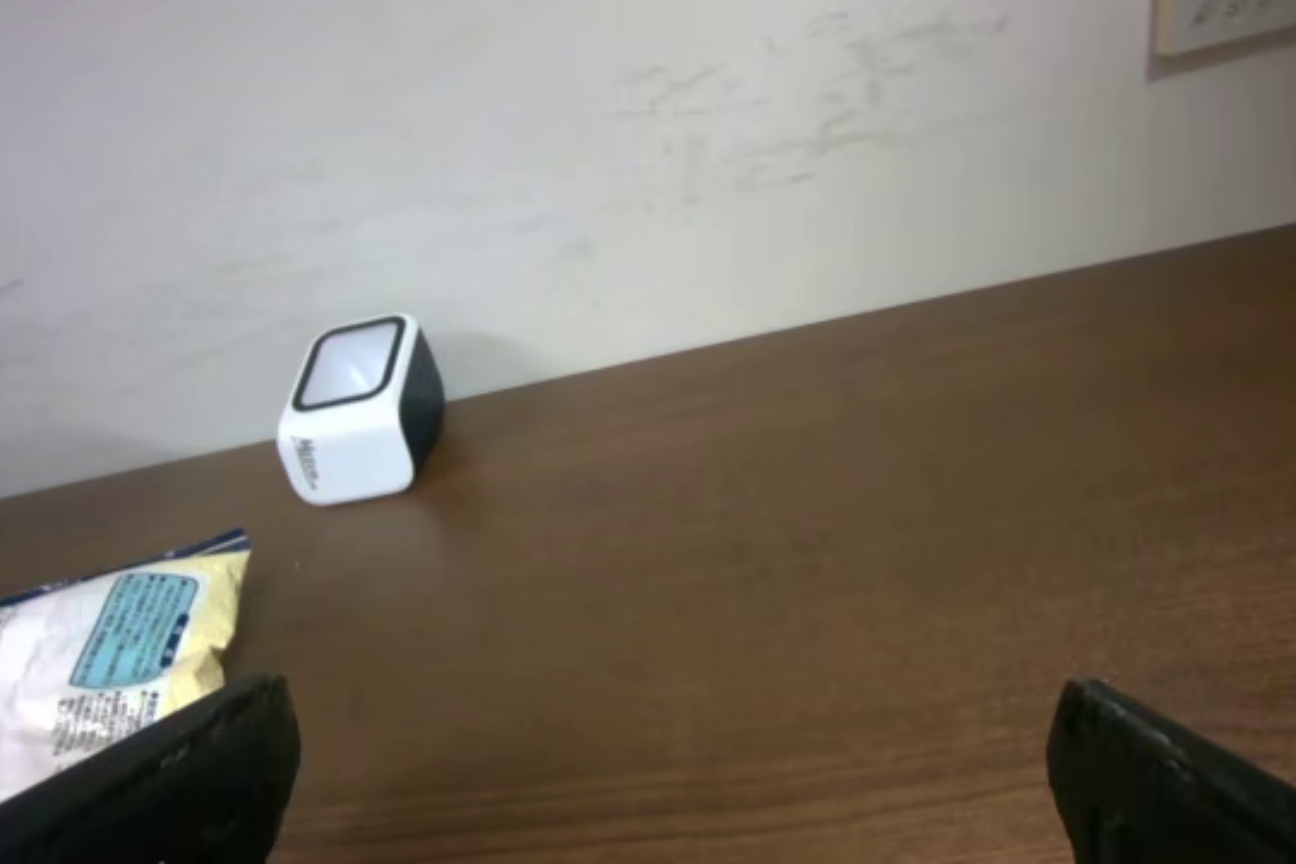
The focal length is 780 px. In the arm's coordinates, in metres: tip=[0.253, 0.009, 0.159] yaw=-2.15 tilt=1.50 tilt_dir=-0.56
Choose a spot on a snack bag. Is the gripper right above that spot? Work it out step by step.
Snack bag: pixel (56, 670)
Spot straight below the gripper: below the image
Offset right in the image ≈ -0.293 m
Offset up in the image ≈ 0.168 m
Image right, in the arm's axes = (cos(yaw), sin(yaw)) = (cos(-2.15), sin(-2.15)) = (-0.547, -0.837)
Image up, in the arm's axes = (-sin(yaw), cos(yaw)) = (0.837, -0.547)
Move = offset right · image right + offset up · image up = -0.293 · (-0.547, -0.837) + 0.168 · (0.837, -0.547) = (0.301, 0.153) m
Goal = tip + move = (0.253, 0.009) + (0.301, 0.153) = (0.554, 0.162) m
Distance to move = √(0.301² + 0.153²) = 0.338 m
Lined up (within 0.02 m)? 0.338 ≥ 0.02, so no
